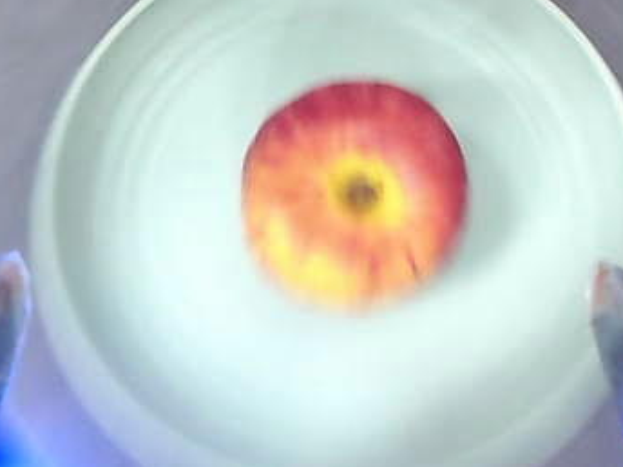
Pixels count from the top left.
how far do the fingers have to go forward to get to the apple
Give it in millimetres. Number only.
87
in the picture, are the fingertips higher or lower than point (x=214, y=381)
higher
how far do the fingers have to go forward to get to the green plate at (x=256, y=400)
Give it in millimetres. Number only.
103
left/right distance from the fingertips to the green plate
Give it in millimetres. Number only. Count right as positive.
-18
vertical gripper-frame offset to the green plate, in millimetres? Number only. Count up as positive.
-109
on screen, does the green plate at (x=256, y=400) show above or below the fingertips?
below
